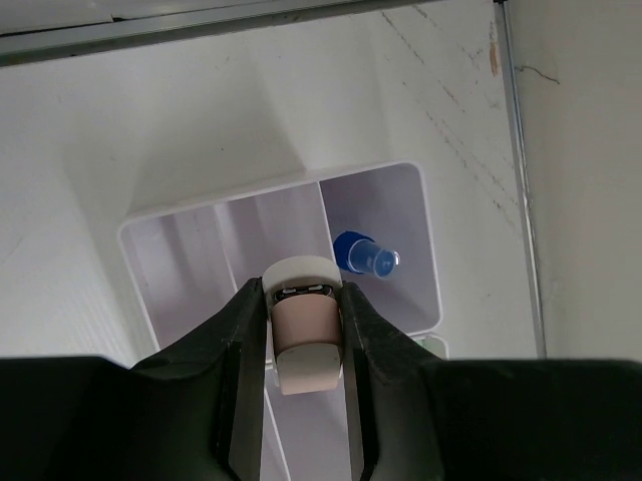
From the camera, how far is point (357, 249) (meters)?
0.213m
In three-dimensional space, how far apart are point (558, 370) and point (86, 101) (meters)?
0.289m
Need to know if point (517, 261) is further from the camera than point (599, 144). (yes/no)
Yes
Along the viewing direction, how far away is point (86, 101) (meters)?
0.244m
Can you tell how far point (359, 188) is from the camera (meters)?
0.242m
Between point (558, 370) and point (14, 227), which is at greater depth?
Point (14, 227)
